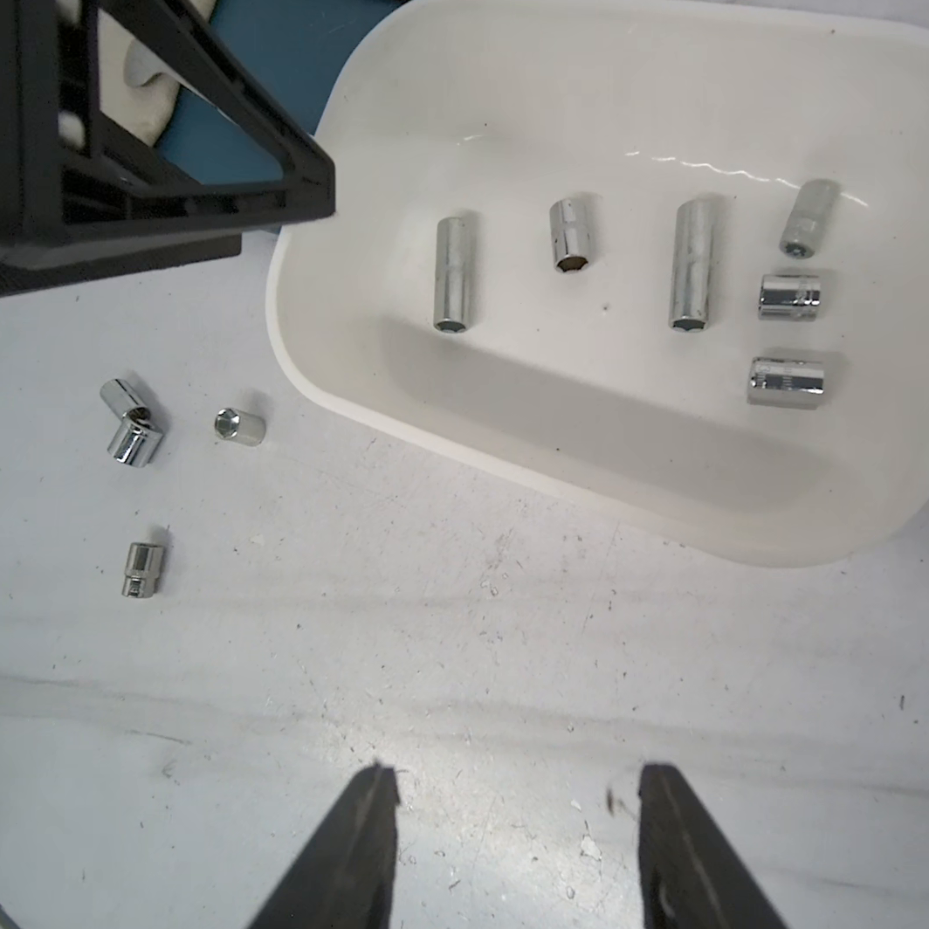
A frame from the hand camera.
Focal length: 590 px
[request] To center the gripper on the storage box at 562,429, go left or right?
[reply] right
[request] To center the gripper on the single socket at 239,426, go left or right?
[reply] left
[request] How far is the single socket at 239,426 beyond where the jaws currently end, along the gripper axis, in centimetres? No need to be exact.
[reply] 21 cm
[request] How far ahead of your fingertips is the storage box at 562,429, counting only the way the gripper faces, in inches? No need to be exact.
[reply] 7 in
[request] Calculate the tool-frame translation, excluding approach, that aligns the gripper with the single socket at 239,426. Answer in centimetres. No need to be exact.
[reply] left 14 cm, then down 3 cm
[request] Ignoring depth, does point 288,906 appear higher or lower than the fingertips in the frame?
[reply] lower
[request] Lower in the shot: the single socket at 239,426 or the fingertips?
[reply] the fingertips
